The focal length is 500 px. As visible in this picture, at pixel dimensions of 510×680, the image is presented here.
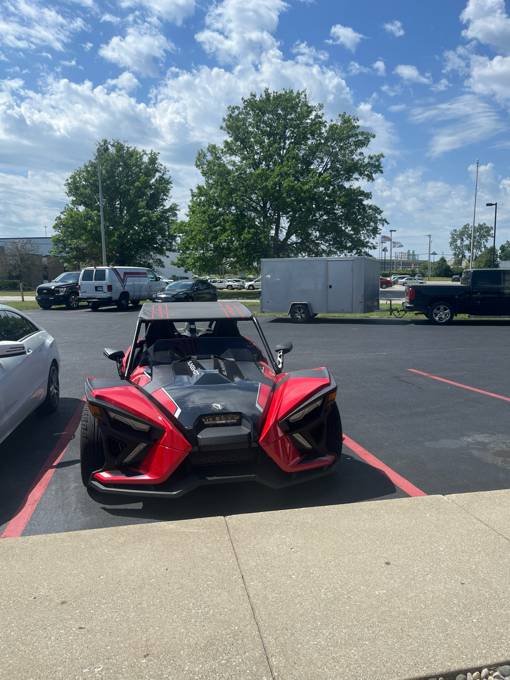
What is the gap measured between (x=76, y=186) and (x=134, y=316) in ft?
94.3

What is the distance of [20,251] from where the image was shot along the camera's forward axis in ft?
193

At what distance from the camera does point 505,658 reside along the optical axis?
2252mm

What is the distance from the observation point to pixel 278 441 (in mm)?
3760

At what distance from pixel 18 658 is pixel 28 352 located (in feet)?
13.1

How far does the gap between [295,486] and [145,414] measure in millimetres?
1454

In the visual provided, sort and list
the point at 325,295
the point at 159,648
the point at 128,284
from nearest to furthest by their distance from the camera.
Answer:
1. the point at 159,648
2. the point at 325,295
3. the point at 128,284

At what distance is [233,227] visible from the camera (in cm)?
3622

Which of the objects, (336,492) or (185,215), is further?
(185,215)

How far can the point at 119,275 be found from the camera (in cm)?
2698

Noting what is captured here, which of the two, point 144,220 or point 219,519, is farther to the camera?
point 144,220

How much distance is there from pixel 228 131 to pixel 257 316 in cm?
2116

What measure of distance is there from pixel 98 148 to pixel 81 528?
39.7 meters

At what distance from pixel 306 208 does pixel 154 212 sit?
17460 mm

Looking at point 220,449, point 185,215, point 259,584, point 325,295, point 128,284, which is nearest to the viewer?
point 259,584

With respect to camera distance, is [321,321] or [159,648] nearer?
[159,648]

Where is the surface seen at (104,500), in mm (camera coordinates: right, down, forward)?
(-1214, 1294, 4047)

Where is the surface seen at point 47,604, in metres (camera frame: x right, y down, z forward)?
(-1.09, 1.39, 2.64)

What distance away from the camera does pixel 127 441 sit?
372 cm

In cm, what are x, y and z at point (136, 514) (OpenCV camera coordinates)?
(-90, 132, 380)

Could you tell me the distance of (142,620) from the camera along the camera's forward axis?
251 centimetres

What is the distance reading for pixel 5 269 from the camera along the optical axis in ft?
201

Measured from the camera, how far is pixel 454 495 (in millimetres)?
3971
